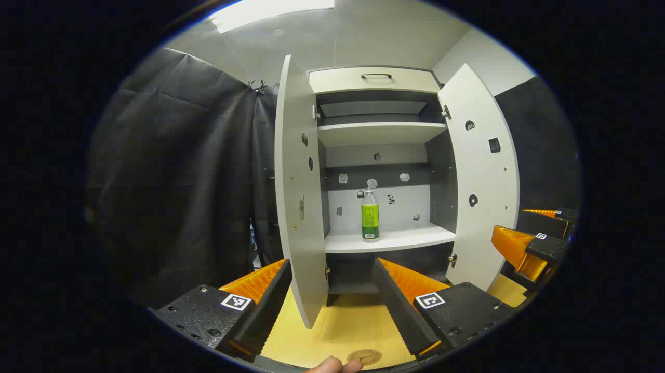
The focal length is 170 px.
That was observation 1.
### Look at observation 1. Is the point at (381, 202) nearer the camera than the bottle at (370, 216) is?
Nope

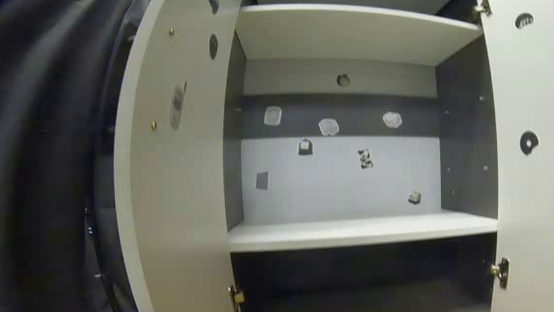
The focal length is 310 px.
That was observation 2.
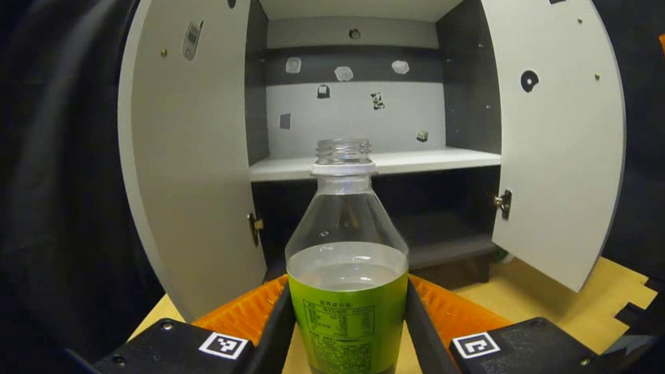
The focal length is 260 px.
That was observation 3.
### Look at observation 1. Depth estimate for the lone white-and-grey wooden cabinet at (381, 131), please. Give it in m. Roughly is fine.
Around 0.57 m

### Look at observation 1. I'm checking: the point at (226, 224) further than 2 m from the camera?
Nope

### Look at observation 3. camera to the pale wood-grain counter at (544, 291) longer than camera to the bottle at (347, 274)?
Yep

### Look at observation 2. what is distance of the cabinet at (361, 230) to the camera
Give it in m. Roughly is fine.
Around 0.47 m

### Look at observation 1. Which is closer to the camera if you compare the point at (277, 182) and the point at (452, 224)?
The point at (277, 182)

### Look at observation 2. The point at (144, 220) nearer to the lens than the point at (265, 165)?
Yep

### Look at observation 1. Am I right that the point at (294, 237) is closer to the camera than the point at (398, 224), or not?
Yep

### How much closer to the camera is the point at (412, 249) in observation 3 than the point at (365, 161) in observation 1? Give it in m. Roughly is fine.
0.26 m

